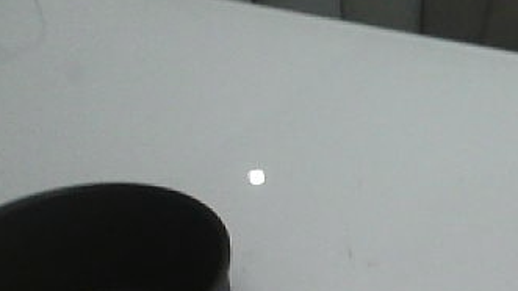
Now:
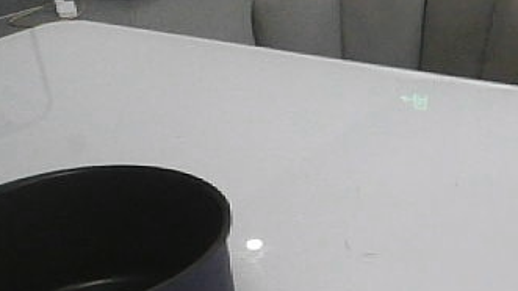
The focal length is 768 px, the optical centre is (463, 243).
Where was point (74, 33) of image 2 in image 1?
out of view
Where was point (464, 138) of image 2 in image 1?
[468, 117]
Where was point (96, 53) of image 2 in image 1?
[84, 15]
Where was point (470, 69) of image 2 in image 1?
[474, 20]
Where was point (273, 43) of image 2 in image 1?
out of view
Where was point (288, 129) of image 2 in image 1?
[286, 107]
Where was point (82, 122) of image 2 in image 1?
[73, 101]
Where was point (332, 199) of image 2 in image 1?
[333, 193]
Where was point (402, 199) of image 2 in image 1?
[405, 193]
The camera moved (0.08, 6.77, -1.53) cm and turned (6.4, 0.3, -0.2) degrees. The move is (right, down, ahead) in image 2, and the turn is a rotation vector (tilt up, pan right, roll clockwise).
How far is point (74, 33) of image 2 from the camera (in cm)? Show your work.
Same point in image 1: out of view, so can't triangulate
Estimated depth: about 104.0 cm
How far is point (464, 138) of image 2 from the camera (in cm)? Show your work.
Same point in image 1: (468, 117)
Lens distortion: small
Without the rotation = (468, 117) rotated by (-6.4, -0.3, 0.2) degrees = (464, 204)
Disparity in y = 204 - 138 = 66 px
Pixels from centre = 204 - 243 = -39 px
Depth = (focal length * move down - pixels from centre * move ahead) / disparity = (768 * 6.77 - (-39) * (-1.53)) / 66 = (5199.36 - 59.67) / 66 = 5139.69 / 66 = 77.9 cm
